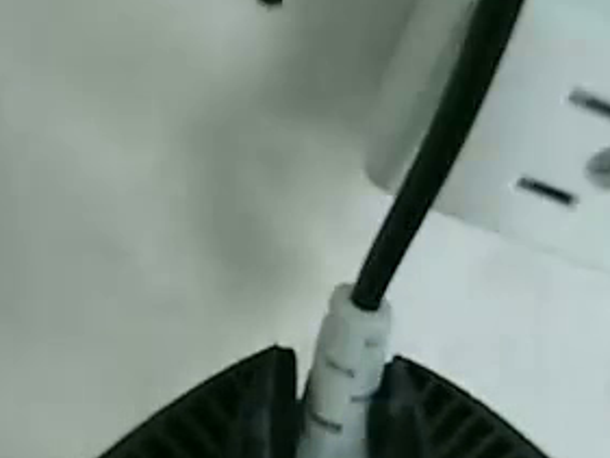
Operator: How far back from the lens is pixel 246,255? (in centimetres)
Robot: The camera is 14.5 centimetres from pixel 246,255.
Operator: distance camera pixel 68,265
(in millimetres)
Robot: Its depth is about 149 millimetres.
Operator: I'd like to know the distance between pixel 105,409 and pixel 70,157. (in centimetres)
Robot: About 4.8 centimetres, straight-line.
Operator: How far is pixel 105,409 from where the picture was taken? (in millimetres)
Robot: Depth: 165 millimetres.
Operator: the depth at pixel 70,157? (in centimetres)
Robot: Depth: 13.9 centimetres.
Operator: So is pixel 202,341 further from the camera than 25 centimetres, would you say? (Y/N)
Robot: N.
